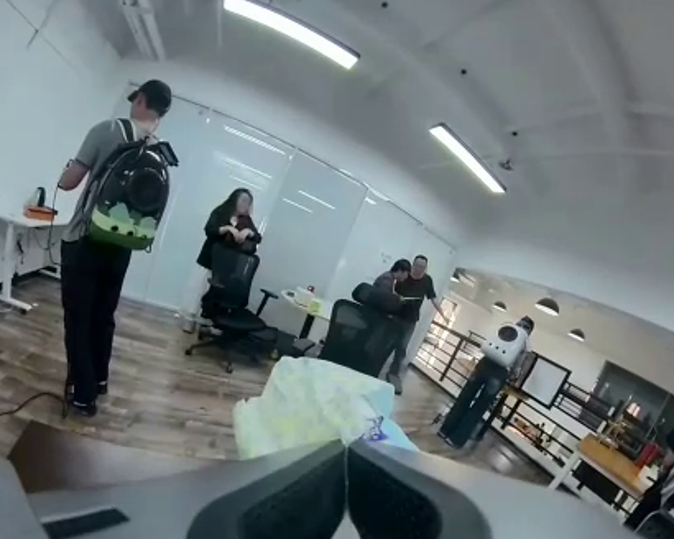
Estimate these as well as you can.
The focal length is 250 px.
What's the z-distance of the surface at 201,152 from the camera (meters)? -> 2.659 m
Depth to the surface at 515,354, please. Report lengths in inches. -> 70.1 in
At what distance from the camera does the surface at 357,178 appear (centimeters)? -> 337.2 cm
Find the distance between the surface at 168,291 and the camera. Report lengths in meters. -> 2.746 m
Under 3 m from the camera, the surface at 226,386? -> yes
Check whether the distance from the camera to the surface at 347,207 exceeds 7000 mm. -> no
